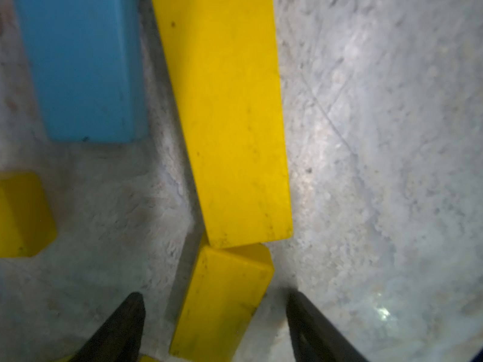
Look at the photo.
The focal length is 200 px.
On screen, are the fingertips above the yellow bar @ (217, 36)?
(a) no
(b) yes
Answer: (a)
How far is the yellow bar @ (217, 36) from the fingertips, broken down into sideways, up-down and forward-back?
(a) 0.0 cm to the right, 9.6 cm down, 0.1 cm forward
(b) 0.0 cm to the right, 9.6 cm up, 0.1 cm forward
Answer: (b)
